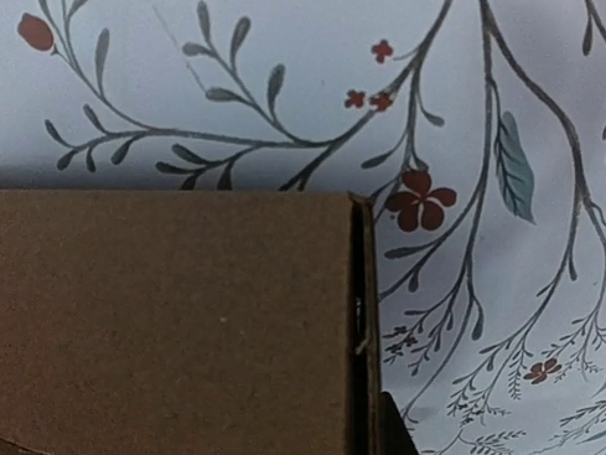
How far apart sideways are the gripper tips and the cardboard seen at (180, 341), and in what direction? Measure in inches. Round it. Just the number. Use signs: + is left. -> +1
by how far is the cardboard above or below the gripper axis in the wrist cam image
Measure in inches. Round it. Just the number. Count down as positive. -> -2
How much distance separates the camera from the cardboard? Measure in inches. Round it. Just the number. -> 2
